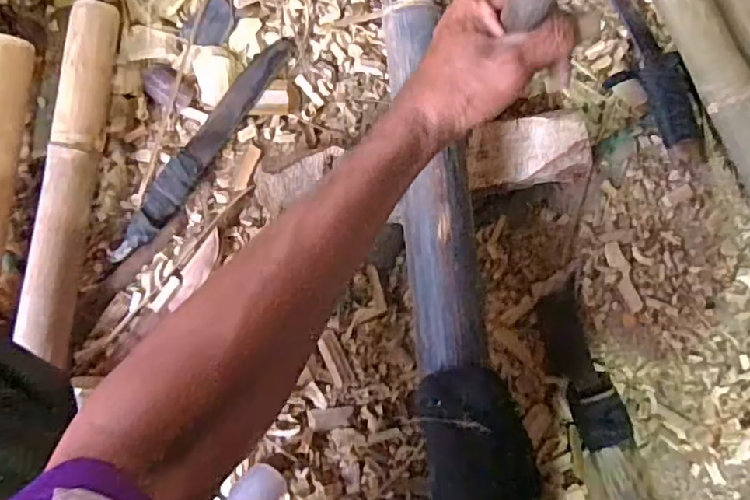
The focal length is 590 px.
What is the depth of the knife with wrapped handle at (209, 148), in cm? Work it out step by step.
Edge pixels: (279, 40), (118, 264)
Real span ≈ 28.9 cm
Span in pixels = √((279 - 118)² + (264 - 40)²) = 276 px
Depth = focal length · real span / span in pixels = 590 · 28.9 / 276 = 61.8 cm
